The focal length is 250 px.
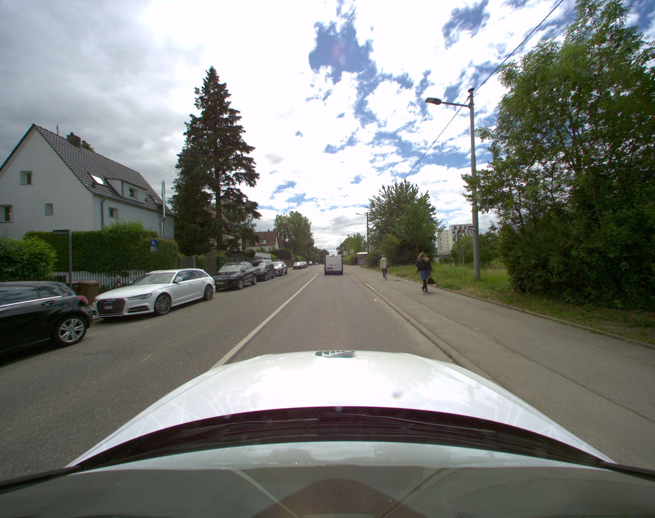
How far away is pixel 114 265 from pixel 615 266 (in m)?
19.4

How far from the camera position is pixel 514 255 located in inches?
302

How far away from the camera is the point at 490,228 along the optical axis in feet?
28.9

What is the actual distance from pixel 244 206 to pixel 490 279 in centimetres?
2659

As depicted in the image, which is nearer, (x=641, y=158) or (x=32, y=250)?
(x=641, y=158)

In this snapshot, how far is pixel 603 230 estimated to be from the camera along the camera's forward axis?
537 cm

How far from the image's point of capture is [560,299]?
21.8ft

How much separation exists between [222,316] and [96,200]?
65.4ft

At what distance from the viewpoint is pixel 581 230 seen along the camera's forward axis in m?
5.94

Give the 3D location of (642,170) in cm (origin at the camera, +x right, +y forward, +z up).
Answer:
(615, 484, 170)

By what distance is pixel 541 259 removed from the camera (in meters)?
6.79

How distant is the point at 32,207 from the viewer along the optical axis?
18311 mm

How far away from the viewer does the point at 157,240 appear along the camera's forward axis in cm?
1375

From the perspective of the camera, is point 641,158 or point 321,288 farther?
point 321,288

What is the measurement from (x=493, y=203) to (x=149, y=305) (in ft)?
37.7

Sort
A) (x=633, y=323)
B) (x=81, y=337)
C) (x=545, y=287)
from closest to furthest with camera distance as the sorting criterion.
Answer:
1. (x=633, y=323)
2. (x=81, y=337)
3. (x=545, y=287)

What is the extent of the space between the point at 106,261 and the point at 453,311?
16.7 metres

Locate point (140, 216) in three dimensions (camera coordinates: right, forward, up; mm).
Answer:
(-18052, 23135, 3777)

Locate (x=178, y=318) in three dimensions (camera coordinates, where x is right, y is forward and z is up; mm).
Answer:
(-4552, 7274, -1778)

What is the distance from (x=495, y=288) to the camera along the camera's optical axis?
9156 mm

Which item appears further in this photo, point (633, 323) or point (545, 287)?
point (545, 287)

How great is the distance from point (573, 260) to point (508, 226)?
2455 millimetres

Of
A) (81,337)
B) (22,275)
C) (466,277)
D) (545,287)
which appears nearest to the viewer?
(81,337)
